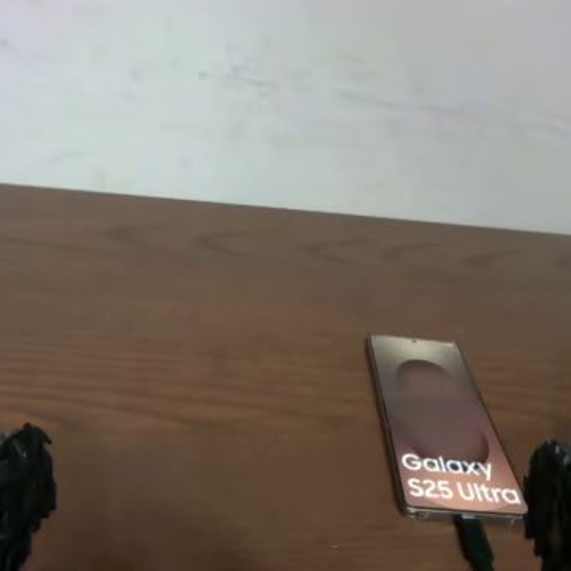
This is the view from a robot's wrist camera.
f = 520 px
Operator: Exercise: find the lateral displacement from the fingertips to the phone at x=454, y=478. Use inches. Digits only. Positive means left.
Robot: -3.8
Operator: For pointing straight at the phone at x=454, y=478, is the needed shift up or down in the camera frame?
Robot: down
